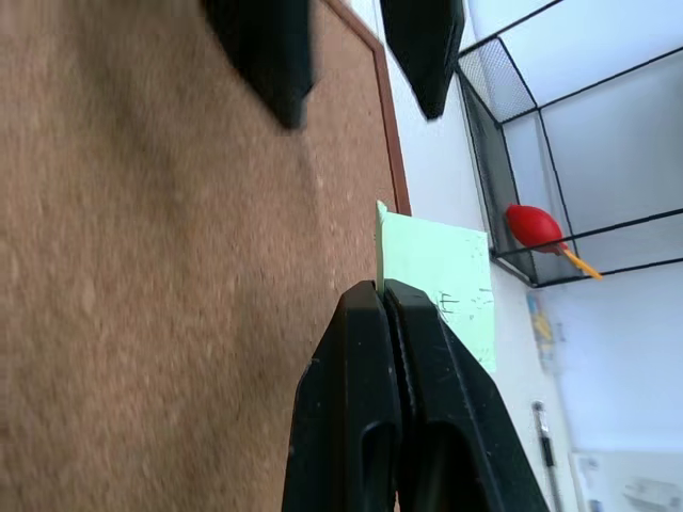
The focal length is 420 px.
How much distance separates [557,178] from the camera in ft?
2.002

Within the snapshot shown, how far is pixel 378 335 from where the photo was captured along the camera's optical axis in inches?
2.79

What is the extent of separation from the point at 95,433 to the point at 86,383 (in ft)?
0.040

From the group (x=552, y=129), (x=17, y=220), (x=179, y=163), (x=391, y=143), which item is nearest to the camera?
(x=17, y=220)

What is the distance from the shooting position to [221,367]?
0.135 metres

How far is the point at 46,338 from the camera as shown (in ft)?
0.323

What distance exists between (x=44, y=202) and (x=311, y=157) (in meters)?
0.127

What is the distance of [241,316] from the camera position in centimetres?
14.8

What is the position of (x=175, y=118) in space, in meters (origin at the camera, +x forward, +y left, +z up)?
(0.147, 0.057, 0.049)

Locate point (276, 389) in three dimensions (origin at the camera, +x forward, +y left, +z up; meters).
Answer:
(0.152, 0.022, -0.048)

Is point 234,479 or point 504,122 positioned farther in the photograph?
point 504,122

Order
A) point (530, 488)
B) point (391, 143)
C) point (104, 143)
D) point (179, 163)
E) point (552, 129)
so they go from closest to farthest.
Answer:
point (530, 488) < point (104, 143) < point (179, 163) < point (391, 143) < point (552, 129)

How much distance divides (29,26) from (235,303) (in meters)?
0.100

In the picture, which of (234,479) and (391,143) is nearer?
(234,479)

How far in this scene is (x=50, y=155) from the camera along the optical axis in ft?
0.360

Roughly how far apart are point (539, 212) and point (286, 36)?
51.3 cm

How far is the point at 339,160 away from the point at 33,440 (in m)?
0.185

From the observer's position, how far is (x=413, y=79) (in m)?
0.145

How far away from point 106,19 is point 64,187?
0.064 m

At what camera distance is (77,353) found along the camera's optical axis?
0.103 metres

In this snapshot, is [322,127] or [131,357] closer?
[131,357]

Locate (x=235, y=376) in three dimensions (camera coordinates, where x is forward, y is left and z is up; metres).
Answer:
(0.139, 0.033, -0.039)

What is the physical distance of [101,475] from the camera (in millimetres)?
100
